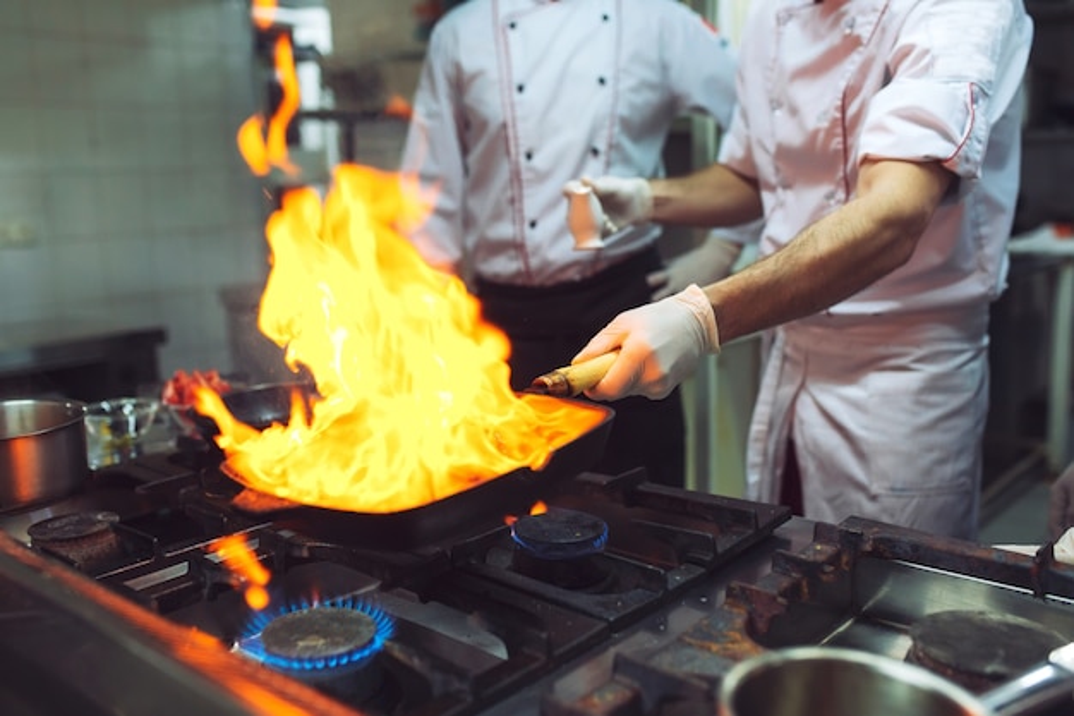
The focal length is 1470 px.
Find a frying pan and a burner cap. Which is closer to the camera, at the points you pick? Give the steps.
Frying pan: at (436, 512), depth ≈ 103.1 cm
Burner cap: at (980, 646), depth ≈ 91.5 cm
Comparison: 91.5 < 103.1
Answer: burner cap
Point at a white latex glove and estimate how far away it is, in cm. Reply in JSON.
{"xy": [654, 345], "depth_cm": 119.2}
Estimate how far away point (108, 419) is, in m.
1.445
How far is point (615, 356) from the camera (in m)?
1.197
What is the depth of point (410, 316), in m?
1.345
